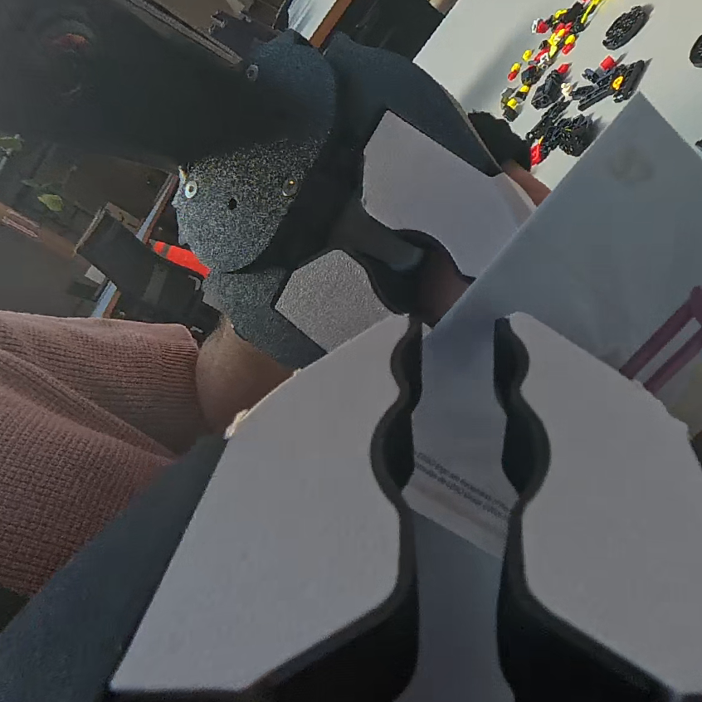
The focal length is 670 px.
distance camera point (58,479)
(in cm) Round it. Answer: around 34 cm
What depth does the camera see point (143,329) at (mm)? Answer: around 486 mm
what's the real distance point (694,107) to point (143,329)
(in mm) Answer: around 371 mm
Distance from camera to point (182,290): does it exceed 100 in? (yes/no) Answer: yes
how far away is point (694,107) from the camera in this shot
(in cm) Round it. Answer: around 33 cm
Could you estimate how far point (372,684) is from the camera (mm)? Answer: around 70 mm
